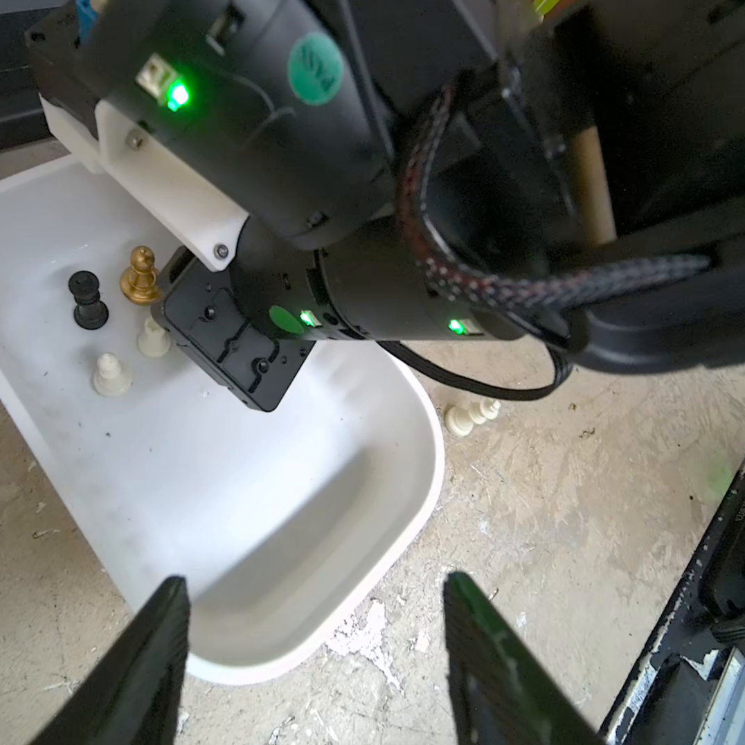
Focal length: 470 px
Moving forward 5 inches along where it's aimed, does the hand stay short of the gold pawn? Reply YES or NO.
YES.
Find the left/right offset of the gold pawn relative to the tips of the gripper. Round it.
4 inches left.
